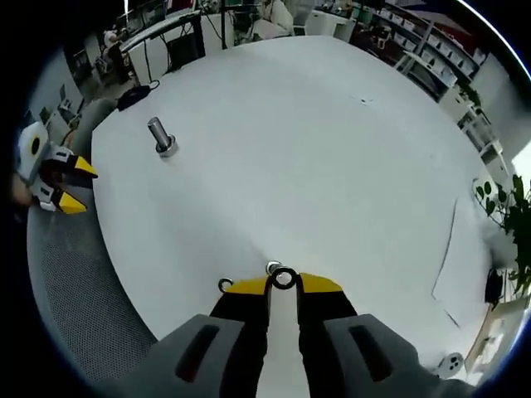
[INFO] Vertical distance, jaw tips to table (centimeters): 6.7
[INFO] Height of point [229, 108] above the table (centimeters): 0.0
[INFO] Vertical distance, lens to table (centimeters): 20.5
